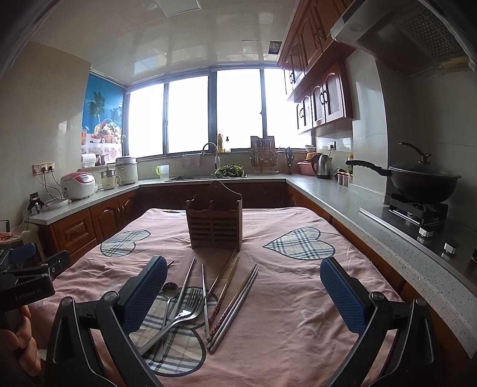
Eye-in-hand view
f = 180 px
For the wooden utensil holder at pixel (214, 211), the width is 0.147 m.
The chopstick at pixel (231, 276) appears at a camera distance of 0.362 m.
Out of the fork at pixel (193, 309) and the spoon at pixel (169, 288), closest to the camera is the fork.
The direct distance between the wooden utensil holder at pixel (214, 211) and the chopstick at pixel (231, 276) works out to 0.173 m.
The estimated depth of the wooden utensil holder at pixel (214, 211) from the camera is 0.463 m.
